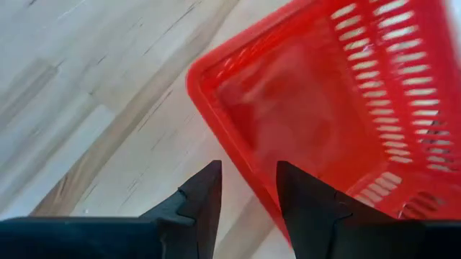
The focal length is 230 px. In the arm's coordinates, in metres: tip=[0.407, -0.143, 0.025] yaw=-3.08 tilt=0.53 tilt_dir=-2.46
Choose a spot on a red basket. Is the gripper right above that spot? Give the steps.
Red basket: at (324, 93)
Where the gripper would land: (220, 159)
Offset right in the picture: about 0.068 m
Offset up in the picture: about 0.042 m
Picture right, in the arm's axes = (cos(yaw), sin(yaw)) = (cos(-3.08), sin(-3.08)) = (-0.998, -0.062)
Picture up, in the arm's axes = (-sin(yaw), cos(yaw)) = (0.062, -0.998)
Move = offset right * picture right + offset up * picture up = 0.068 * (-0.998, -0.062) + 0.042 * (0.062, -0.998) = (-0.065, -0.046) m
Target = tip + move = (0.407, -0.143) + (-0.065, -0.046) = (0.342, -0.189) m
Distance to move = sqrt((-0.065)^2 + (-0.046)^2) = 0.080 m
Lined up (within 0.02 m)? 0.080 >= 0.02, so no
